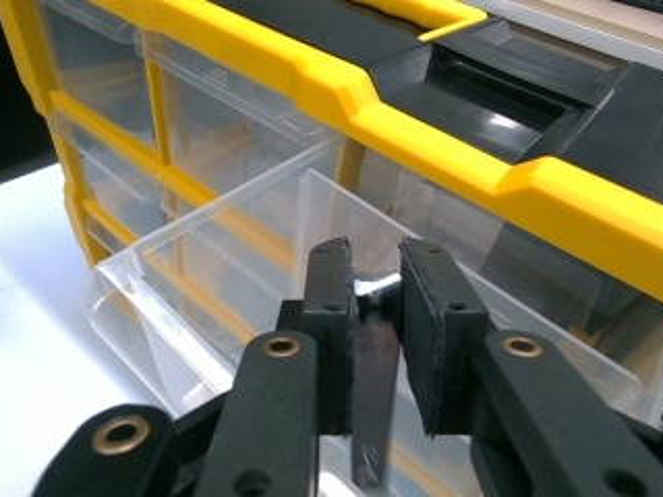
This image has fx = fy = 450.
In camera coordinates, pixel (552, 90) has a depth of 17.0 centimetres.
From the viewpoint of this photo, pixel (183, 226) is 12.5 centimetres away.
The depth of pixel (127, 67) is 24.4 centimetres.
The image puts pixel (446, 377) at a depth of 7.6 centimetres.
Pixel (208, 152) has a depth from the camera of 23.6 centimetres.
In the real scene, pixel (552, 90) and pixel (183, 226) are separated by 14.4 centimetres, point to point.
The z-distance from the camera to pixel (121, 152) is 28.4 centimetres.
